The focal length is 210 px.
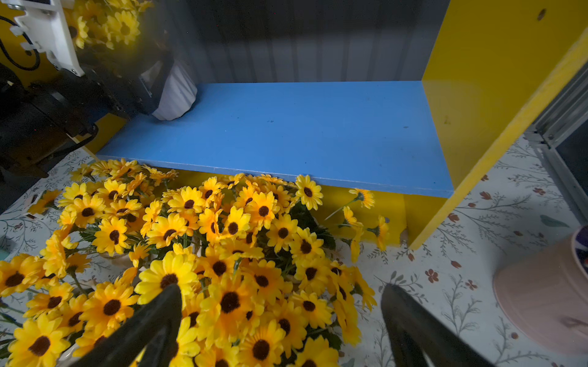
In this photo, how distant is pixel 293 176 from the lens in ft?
0.809

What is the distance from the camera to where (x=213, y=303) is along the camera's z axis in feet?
0.422

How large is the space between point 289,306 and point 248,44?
0.524 m

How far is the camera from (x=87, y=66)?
23.6 centimetres

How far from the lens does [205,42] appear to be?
1.691ft

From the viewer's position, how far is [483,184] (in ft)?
1.194

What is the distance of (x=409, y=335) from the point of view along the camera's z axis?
0.078 meters

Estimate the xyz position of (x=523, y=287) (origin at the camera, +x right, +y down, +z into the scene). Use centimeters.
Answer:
(26.9, 11.2, 23.2)

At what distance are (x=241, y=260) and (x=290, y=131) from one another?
18.4 centimetres

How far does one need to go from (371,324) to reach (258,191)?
0.220 meters

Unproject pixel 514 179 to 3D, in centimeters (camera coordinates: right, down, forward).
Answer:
(40.5, -0.1, 36.2)

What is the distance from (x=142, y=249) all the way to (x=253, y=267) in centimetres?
11.8

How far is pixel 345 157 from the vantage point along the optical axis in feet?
0.829

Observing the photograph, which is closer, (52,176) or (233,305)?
(233,305)

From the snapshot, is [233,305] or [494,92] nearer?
[233,305]

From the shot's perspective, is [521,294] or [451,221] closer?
[521,294]

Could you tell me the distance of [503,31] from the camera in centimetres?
16.0

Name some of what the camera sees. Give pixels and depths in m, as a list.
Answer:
- yellow side panel [477,95]: 0.185 m
